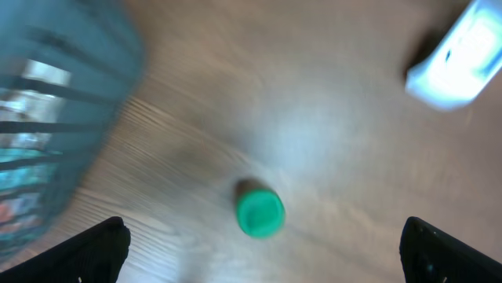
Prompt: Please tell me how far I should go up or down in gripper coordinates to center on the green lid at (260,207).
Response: In the tool frame, the vertical correction needed to align with the green lid at (260,207) is 16.0 centimetres down.

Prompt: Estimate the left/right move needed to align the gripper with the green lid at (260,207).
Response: Roughly 1.2 centimetres right for the green lid at (260,207).

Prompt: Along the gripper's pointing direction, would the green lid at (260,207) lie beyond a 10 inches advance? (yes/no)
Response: No.

